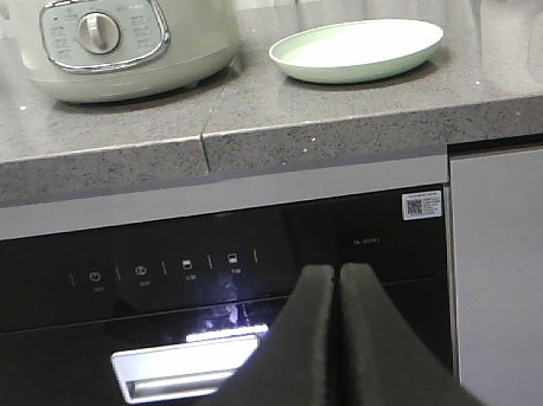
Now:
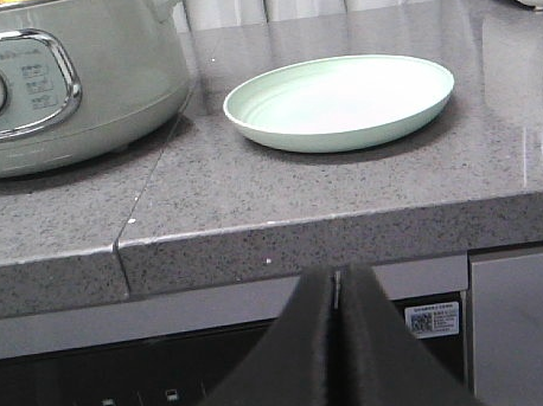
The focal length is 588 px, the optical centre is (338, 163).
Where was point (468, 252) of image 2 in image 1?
[448, 151]
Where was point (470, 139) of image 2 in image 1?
[452, 74]
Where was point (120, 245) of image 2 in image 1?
[204, 136]
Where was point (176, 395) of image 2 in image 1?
[235, 259]
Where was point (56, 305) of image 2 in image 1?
[158, 180]
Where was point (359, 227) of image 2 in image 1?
[369, 126]
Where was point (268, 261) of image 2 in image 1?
[305, 150]
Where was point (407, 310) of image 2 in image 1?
[403, 197]
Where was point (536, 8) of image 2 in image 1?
out of view
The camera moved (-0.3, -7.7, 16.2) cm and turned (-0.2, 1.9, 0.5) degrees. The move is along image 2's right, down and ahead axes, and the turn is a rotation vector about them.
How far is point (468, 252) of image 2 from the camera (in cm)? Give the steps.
Match in image 1: (448, 151)
Lens distortion: small
Corrected for the turn = (448, 151) rotated by (0.2, -1.9, -0.5) degrees = (428, 148)
Parallax in y = 148 - 252 = -104 px
Pixels from centre = 148 - 163 = -15 px
Depth = (focal length * move down - pixels from centre * move ahead) / parallax = (588 * (-7.7) - (-15) * 16.2) / (-104) = (-4527.6 - (-243)) / (-104) = -4284.6 / (-104) = 41.2 cm
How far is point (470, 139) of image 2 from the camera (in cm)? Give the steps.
Match in image 1: (452, 74)
Lens distortion: small
Corrected for the turn = (452, 74) rotated by (0.2, -1.9, -0.5) degrees = (431, 72)
Parallax in y = 72 - 139 = -67 px
Pixels from centre = 72 - 163 = -91 px
Depth = (focal length * move down - pixels from centre * move ahead) / parallax = (588 * (-7.7) - (-91) * 16.2) / (-67) = (-4527.6 - (-1474.2)) / (-67) = -3053.4 / (-67) = 45.6 cm
